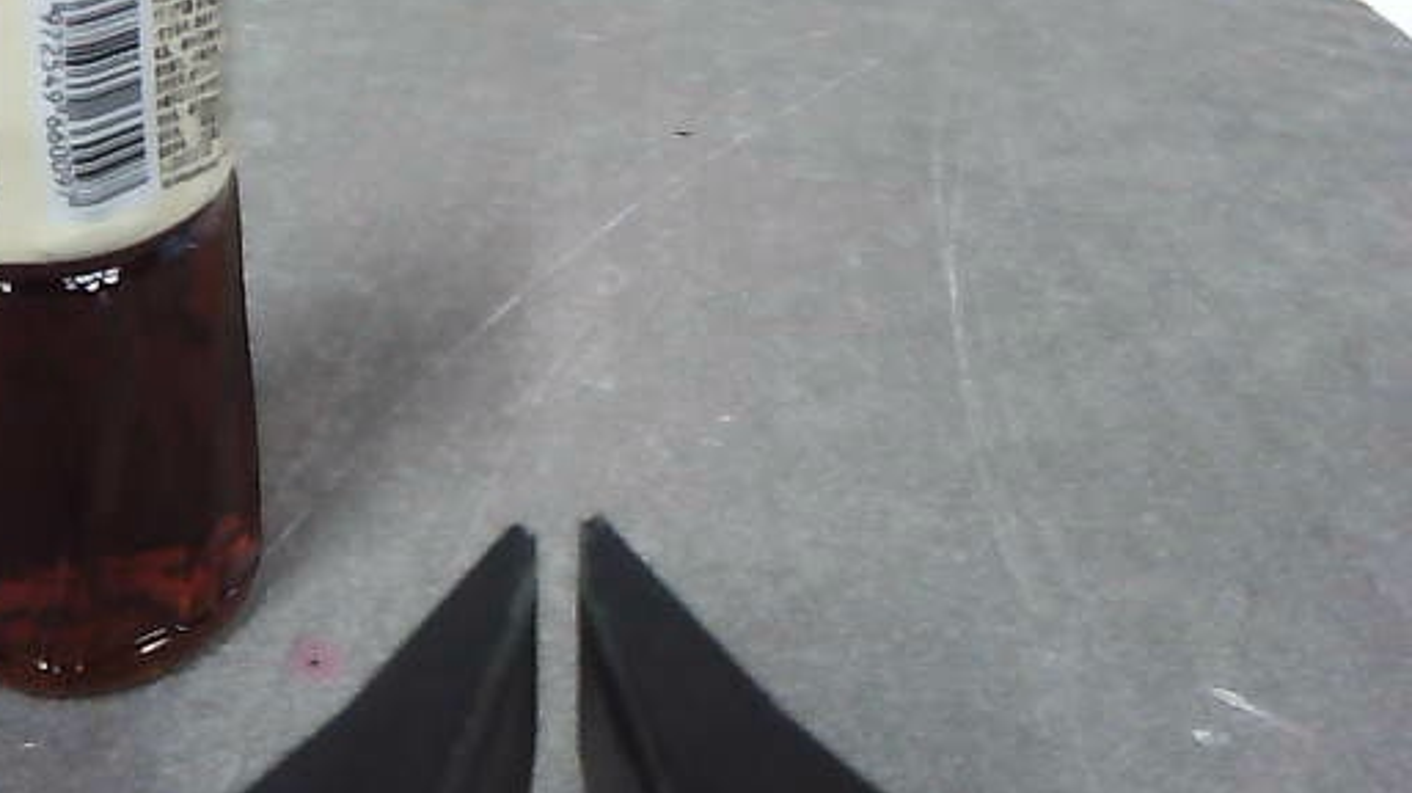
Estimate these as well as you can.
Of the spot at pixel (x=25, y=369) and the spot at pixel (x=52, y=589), the spot at pixel (x=52, y=589) is lower.
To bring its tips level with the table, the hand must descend 11.4 cm.
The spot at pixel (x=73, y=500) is 4.8 cm above the table.
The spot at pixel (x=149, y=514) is 4.1 cm above the table.
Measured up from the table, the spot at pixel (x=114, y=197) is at 10.7 cm.
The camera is 20.7 cm above the table.
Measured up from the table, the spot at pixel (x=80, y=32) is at 13.3 cm.
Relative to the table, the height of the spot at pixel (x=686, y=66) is 0.0 cm.
